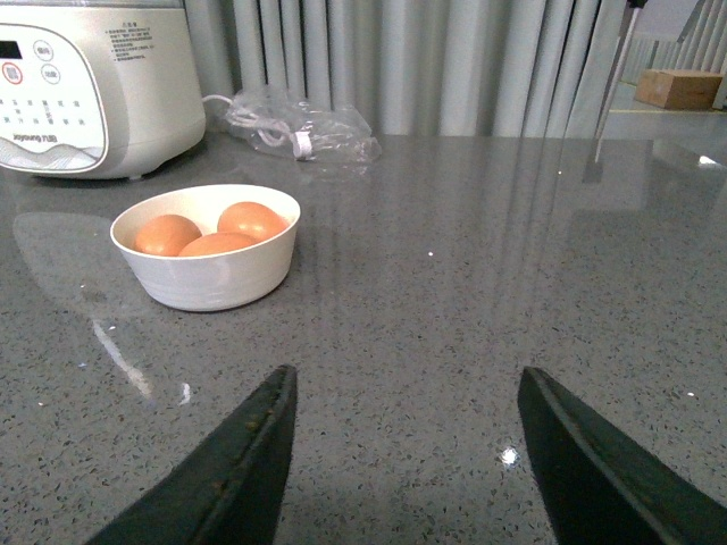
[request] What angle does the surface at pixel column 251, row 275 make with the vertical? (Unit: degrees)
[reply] approximately 15°
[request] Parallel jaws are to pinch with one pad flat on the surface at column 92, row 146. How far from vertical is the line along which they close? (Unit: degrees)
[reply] approximately 90°
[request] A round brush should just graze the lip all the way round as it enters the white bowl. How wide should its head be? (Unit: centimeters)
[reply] approximately 11.2 centimeters
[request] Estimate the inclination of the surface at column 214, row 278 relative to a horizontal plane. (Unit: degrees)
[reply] approximately 74°
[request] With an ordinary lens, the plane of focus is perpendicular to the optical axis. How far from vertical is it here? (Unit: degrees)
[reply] approximately 30°
